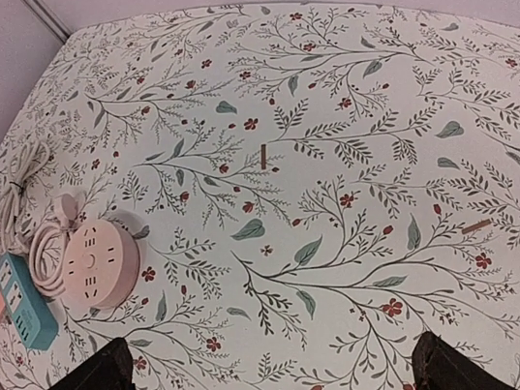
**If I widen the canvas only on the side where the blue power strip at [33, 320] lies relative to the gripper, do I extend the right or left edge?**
Left

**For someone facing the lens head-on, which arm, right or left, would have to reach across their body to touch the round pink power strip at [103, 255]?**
Left

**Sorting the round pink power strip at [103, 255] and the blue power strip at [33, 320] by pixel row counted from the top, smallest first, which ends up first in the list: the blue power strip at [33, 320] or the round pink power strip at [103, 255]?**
The round pink power strip

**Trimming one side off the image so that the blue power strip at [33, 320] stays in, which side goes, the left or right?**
Right

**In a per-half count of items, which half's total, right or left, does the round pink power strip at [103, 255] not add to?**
Right

